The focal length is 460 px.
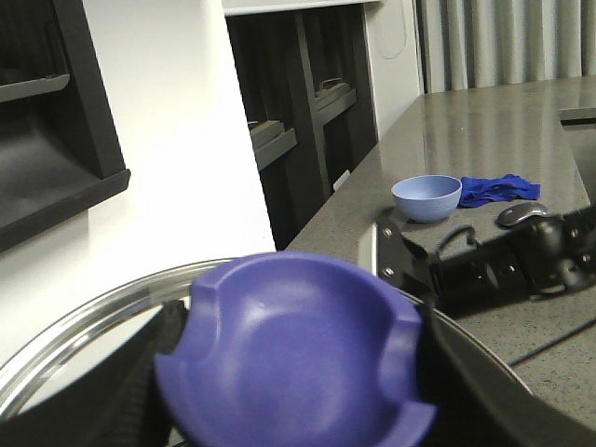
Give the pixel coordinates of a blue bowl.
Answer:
(427, 197)

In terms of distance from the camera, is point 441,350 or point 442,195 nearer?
point 441,350

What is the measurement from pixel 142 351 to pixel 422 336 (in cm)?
5.4

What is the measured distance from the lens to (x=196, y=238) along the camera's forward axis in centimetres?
71.0

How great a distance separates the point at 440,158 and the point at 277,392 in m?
1.340

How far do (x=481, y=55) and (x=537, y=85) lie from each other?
0.291 m

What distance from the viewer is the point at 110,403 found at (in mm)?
67

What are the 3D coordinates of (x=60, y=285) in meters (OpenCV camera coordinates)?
(-0.261, 0.091, 0.506)

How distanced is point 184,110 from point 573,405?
2.036ft

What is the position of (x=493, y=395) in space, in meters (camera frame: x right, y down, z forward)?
(0.030, 0.029, 0.070)

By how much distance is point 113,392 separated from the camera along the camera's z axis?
7.0 centimetres

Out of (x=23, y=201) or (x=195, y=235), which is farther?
(x=195, y=235)

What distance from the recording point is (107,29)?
557 mm

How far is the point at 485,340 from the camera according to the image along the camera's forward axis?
0.624 metres

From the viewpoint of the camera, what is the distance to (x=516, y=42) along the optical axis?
2.092 m

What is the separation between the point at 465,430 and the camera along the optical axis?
0.073 metres

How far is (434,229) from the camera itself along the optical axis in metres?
0.934

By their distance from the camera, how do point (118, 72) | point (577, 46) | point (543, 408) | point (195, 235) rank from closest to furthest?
point (543, 408) < point (118, 72) < point (195, 235) < point (577, 46)
